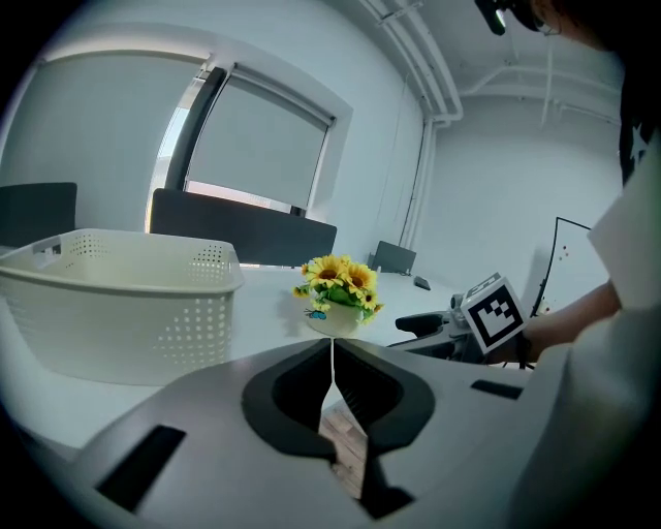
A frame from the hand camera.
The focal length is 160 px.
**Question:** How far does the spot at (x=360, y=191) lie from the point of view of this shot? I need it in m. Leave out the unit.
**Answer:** 0.968

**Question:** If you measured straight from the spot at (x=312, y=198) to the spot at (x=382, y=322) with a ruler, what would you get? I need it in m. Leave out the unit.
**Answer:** 0.841

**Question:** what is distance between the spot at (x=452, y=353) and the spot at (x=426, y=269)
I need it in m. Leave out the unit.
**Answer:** 1.728

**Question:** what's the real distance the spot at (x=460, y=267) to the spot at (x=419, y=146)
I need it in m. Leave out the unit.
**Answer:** 1.407

